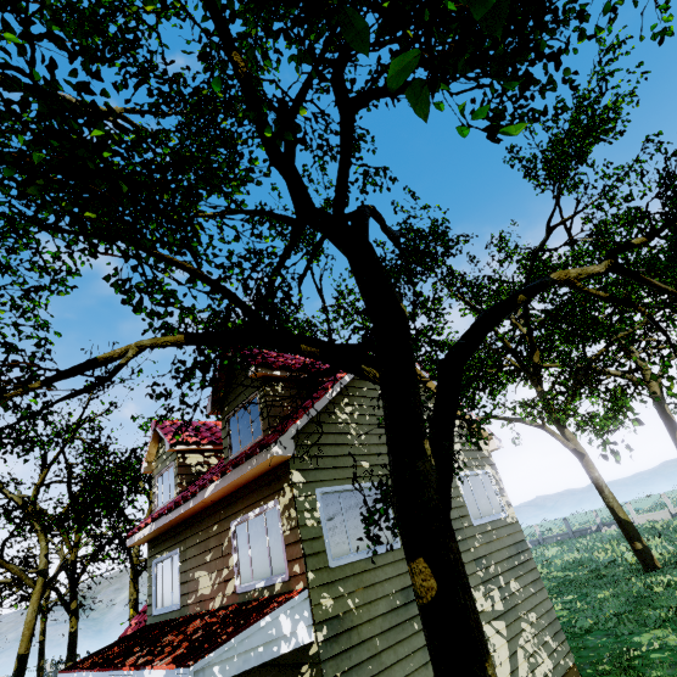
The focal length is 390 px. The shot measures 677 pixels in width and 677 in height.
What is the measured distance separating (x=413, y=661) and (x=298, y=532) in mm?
3247

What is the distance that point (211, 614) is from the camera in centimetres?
819

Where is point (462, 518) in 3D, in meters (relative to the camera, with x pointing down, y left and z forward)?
(4.74, -3.27, 10.05)

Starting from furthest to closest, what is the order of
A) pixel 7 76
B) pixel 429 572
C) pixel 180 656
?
1. pixel 180 656
2. pixel 429 572
3. pixel 7 76

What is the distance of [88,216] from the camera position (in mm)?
3400

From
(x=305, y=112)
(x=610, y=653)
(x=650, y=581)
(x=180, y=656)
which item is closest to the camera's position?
(x=305, y=112)

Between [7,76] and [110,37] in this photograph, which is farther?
[110,37]

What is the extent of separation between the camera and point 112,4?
10.1 metres

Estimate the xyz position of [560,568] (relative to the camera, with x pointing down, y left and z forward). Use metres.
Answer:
(15.55, -15.07, 25.44)

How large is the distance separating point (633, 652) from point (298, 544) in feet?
35.8

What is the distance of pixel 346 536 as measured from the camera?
7624 mm

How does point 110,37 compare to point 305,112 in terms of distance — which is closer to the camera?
point 305,112

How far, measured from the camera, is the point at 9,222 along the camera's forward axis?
34.1ft

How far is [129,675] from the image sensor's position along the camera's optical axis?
6.47m

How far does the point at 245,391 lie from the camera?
9.37 meters

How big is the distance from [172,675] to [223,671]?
0.71 metres

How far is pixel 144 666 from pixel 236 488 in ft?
10.8

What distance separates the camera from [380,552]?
309 inches

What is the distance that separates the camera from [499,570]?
9.91m

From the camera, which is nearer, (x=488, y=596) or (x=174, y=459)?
(x=488, y=596)

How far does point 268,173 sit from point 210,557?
8986mm

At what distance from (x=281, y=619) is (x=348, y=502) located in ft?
8.16

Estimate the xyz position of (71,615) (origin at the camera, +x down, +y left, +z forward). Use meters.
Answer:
(19.38, 18.59, 27.88)
